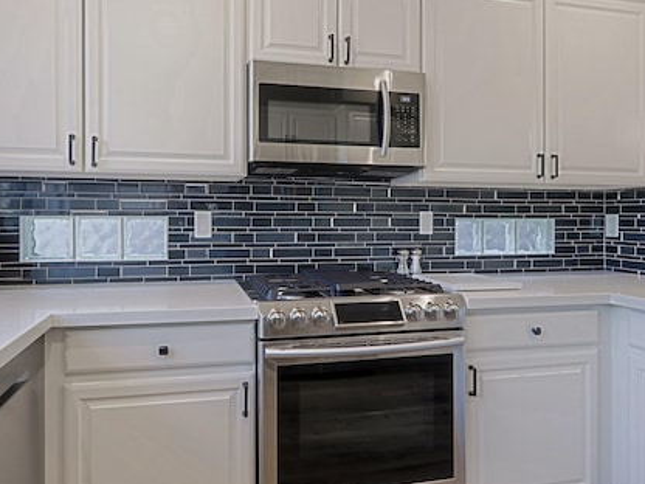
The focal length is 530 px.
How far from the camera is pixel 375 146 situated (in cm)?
208

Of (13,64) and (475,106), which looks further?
(475,106)

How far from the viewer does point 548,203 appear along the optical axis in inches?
109

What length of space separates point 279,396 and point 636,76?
6.98 feet

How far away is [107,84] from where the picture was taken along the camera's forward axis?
183cm

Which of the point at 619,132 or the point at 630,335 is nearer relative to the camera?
the point at 630,335

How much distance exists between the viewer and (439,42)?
218 centimetres

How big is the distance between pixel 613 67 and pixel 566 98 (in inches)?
11.2

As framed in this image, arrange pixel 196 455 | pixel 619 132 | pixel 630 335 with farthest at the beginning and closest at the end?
1. pixel 619 132
2. pixel 630 335
3. pixel 196 455

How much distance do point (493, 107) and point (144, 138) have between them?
1436mm

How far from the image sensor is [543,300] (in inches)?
80.0

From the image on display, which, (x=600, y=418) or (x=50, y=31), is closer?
(x=50, y=31)

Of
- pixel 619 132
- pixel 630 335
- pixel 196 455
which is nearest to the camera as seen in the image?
pixel 196 455

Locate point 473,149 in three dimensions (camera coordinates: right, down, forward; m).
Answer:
(0.63, -0.39, 2.26)

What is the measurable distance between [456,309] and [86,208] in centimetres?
149

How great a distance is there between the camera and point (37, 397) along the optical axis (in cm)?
152

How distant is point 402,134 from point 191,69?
0.85 meters

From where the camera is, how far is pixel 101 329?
63.3 inches

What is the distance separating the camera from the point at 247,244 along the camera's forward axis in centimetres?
231

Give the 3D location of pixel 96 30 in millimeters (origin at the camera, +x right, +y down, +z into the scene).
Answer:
(-796, -746, 1801)

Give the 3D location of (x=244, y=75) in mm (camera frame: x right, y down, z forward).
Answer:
(-297, -629, 1963)

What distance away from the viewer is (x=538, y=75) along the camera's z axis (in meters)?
2.32

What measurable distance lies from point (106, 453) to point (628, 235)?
8.29 feet
